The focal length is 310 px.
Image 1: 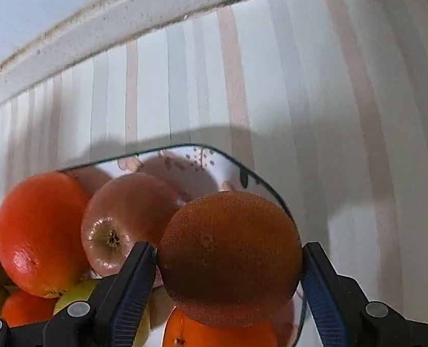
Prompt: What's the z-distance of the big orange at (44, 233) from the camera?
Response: 6.4 in

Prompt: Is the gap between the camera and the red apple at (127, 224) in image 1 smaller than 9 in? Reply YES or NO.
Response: YES

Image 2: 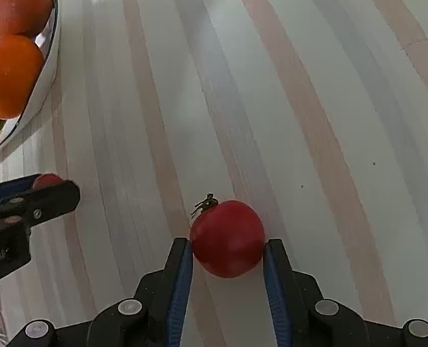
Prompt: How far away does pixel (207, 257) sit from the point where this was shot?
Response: 4.6 in

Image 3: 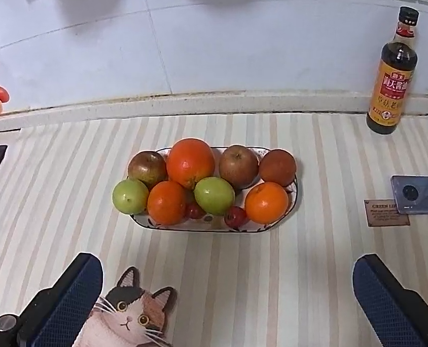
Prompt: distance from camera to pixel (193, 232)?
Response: 18.5 in

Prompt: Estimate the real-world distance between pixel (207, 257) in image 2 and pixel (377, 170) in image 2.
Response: 3.1 in

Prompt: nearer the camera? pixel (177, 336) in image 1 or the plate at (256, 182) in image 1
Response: Pixel (177, 336) in image 1

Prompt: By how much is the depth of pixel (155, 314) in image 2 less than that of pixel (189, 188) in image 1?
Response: 4.5 in

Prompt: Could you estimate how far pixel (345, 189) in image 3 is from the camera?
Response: 18.8 in

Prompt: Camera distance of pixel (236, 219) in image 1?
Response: 4.0 in

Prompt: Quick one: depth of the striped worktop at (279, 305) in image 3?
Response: 15.1 in

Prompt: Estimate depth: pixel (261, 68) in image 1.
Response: 7.9 in

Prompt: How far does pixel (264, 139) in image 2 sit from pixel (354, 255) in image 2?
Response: 2.6 in

